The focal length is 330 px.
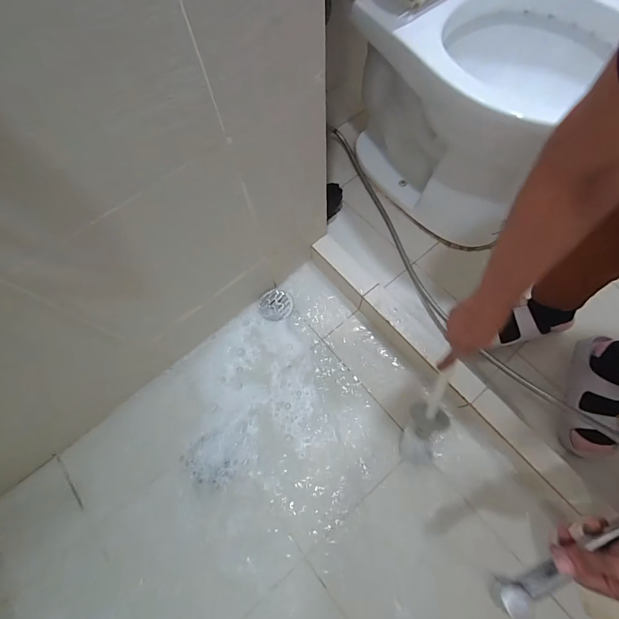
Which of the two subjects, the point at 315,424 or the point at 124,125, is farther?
the point at 315,424

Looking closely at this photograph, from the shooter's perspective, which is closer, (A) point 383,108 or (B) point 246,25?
(B) point 246,25

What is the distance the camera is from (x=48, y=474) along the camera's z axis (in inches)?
27.01

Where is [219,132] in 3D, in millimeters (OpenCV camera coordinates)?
(-112, -219, 411)

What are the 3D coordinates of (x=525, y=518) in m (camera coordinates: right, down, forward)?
(0.411, 0.397, 0.630)

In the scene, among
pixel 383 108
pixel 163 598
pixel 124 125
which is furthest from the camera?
pixel 383 108

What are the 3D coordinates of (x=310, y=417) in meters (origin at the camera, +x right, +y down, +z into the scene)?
(0.002, 0.231, 0.706)

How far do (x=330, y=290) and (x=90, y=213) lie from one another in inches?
21.08

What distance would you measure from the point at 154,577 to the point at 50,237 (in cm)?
63.4

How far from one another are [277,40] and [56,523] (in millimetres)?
909

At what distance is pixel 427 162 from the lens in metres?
0.849

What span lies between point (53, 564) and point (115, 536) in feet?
0.387

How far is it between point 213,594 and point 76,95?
0.775 m

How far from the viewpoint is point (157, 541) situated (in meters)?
0.641

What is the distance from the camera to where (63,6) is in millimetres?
247

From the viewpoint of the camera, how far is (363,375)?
2.422 feet

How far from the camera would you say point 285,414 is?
71.0 cm

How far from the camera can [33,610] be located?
23.77 inches

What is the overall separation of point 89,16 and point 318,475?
0.722 m

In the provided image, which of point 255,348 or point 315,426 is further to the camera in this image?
point 255,348

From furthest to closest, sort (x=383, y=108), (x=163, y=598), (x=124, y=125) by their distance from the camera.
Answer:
(x=383, y=108) → (x=163, y=598) → (x=124, y=125)

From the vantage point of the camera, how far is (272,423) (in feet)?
2.314

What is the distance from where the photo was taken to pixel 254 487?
0.663m
